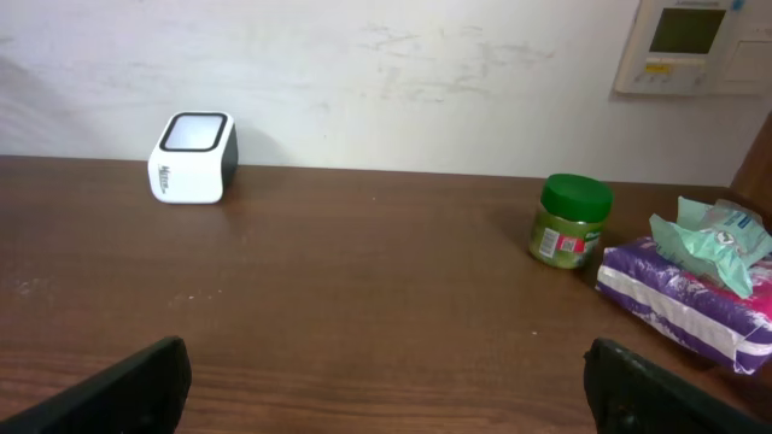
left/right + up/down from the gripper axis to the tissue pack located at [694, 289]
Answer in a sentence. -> You'd move 243 mm to the right and 108 mm down.
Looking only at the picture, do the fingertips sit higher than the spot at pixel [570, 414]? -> Yes.
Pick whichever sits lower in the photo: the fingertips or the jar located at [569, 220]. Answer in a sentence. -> The fingertips are lower in the photo.
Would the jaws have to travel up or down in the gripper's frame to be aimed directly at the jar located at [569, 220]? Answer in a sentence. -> In the gripper frame, pointing straight at the jar located at [569, 220] requires the gripper to move down.
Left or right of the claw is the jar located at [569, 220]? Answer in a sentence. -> It's right for the jar located at [569, 220].
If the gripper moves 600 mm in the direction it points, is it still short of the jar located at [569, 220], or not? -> no
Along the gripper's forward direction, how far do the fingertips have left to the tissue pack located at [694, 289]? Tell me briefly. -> The tissue pack located at [694, 289]: 182 mm.
